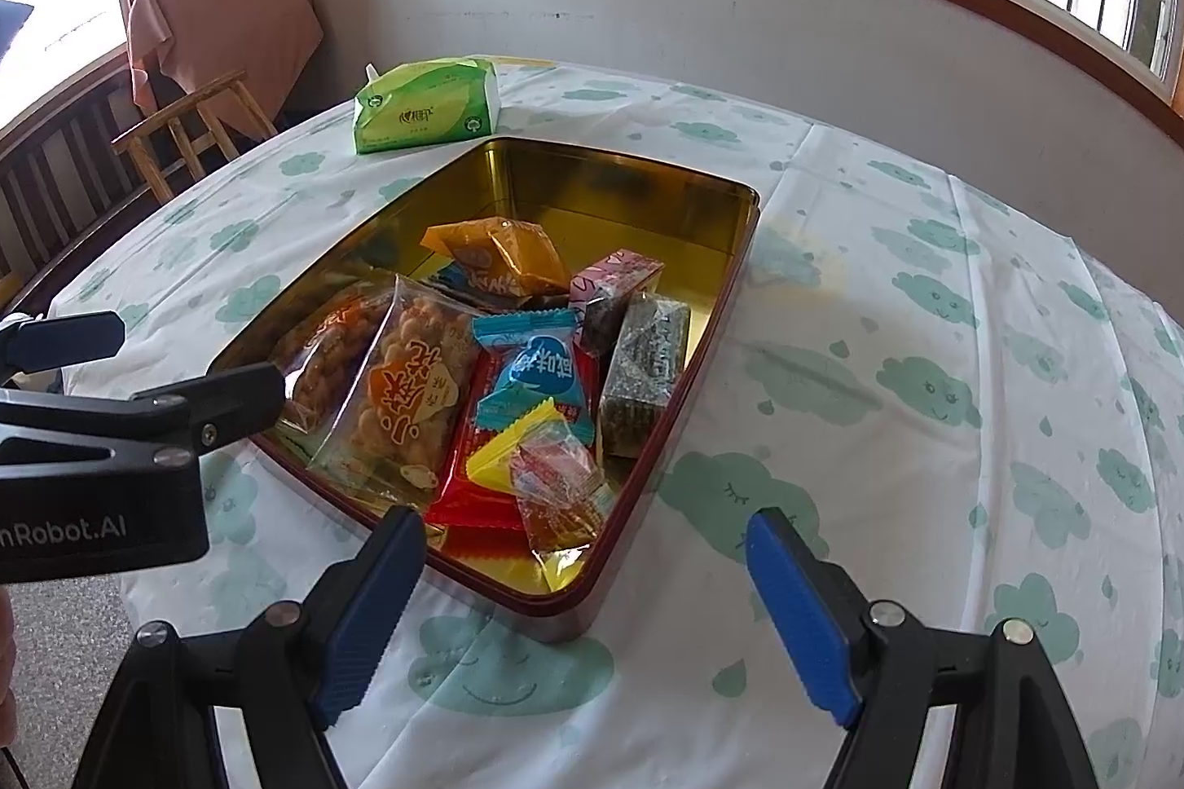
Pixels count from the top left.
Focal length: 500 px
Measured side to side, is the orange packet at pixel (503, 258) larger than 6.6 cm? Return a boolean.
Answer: False
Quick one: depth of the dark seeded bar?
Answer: Approximately 18.1 cm
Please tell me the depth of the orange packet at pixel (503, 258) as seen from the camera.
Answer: Approximately 21.4 cm
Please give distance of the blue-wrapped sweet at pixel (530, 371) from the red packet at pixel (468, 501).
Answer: Approximately 5.1 cm
